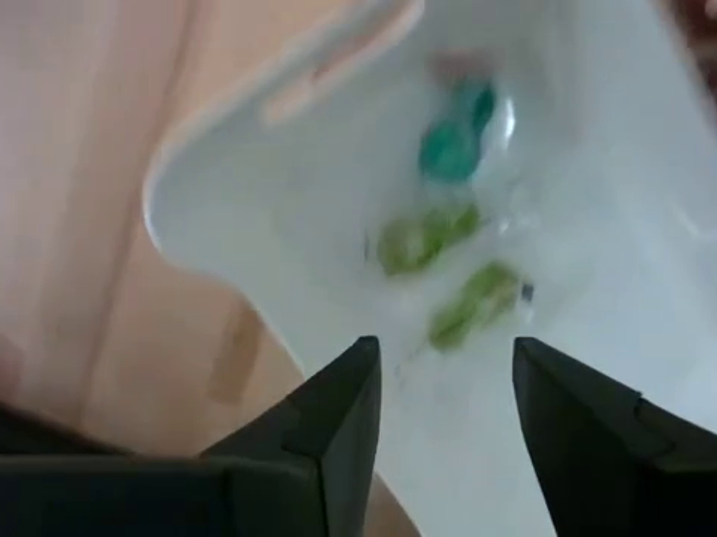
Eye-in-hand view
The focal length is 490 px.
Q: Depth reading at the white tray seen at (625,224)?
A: 19.0 centimetres
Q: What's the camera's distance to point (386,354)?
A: 21.0 centimetres
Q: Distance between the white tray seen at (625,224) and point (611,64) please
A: 6.4 centimetres
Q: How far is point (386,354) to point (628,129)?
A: 13.7 centimetres
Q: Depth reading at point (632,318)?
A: 19.7 centimetres
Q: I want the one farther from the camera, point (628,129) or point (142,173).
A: point (142,173)
